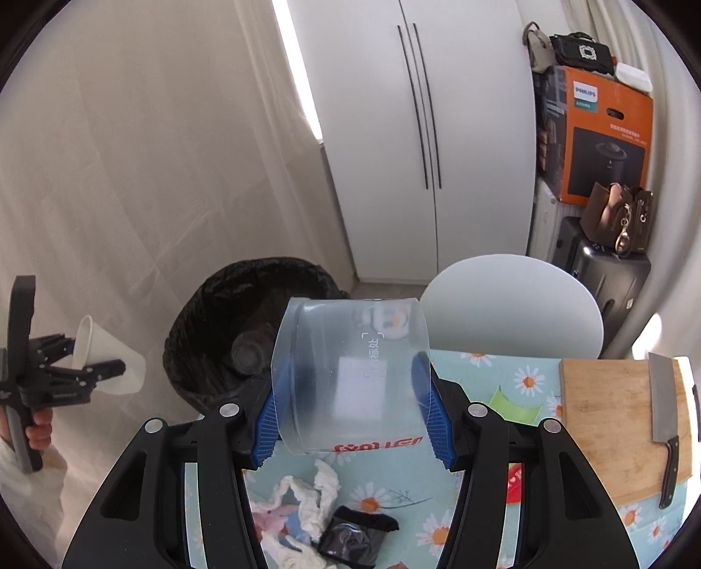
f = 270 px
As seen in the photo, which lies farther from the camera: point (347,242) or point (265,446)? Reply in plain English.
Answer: Point (347,242) is further away.
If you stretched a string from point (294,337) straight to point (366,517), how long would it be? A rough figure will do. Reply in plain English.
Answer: Roughly 0.3 m.
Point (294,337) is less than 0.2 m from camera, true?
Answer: Yes.
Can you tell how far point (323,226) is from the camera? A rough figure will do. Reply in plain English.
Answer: The camera is 1.3 m from point (323,226).
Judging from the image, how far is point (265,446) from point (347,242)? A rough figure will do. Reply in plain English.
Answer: roughly 1.5 m
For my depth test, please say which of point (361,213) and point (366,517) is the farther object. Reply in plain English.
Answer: Looks like point (361,213).
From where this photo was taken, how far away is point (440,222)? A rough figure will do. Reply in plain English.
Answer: It's 1.3 m away.
